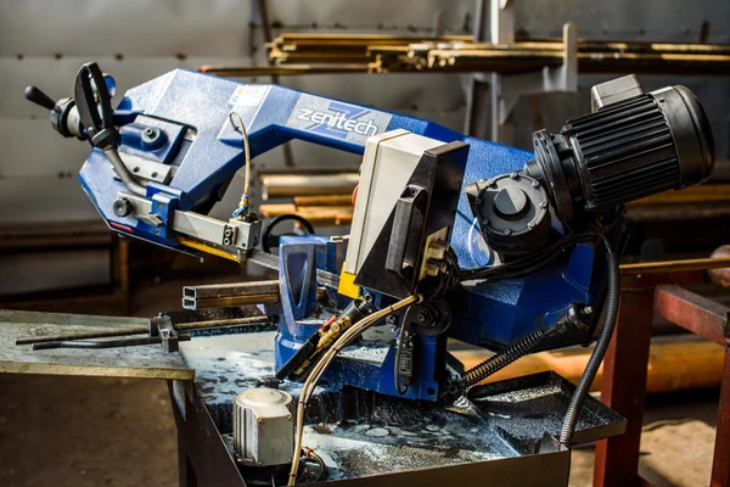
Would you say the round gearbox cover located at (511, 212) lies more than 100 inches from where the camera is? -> nope
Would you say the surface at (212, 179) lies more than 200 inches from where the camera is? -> nope
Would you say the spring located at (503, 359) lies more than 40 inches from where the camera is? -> yep
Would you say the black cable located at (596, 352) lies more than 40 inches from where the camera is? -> yep
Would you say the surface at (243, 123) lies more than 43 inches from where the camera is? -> yep
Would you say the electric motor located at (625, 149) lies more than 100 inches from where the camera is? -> nope
